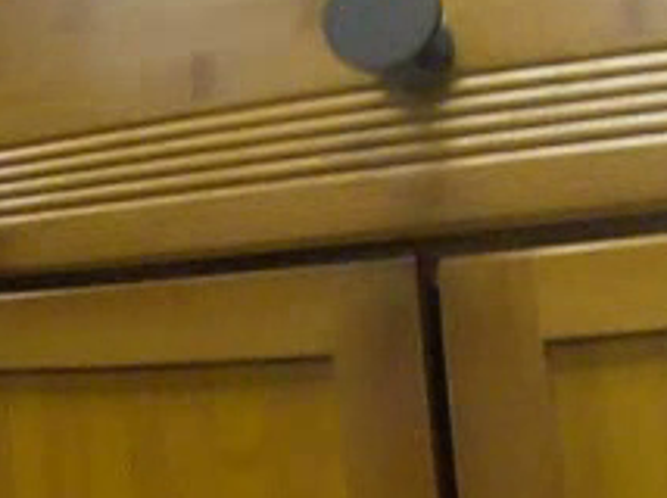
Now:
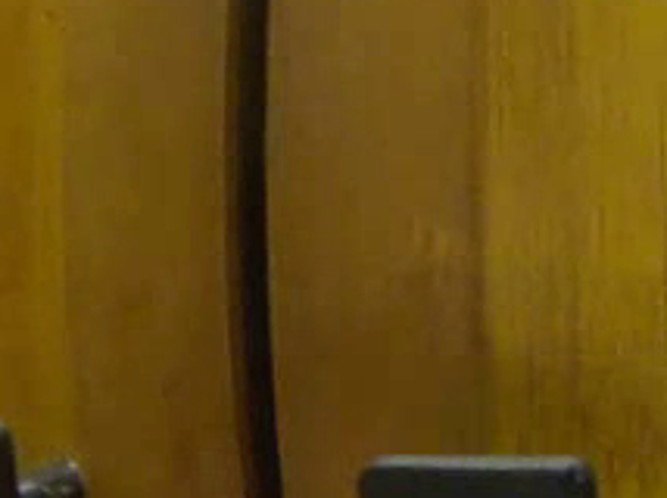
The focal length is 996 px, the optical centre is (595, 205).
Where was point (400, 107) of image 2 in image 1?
out of view
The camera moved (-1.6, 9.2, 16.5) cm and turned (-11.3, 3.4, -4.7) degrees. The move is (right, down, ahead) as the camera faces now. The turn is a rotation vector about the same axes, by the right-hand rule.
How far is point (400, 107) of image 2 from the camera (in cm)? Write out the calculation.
Match in image 1: out of view, so can't triangulate
Depth ≈ 14.5 cm
